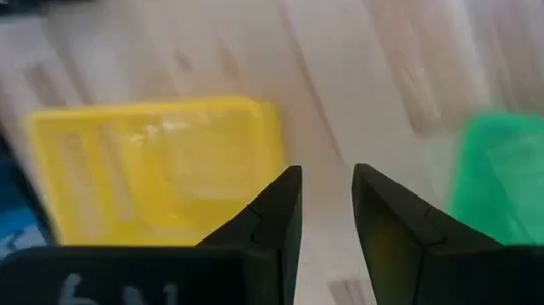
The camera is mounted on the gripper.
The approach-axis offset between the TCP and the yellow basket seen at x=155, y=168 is 12.7 centimetres.
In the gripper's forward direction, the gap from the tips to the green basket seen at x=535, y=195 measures 6.0 centimetres.
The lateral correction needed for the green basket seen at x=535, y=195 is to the right.
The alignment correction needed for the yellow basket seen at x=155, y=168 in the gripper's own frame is 11.9 centimetres to the left and 6.5 centimetres down.
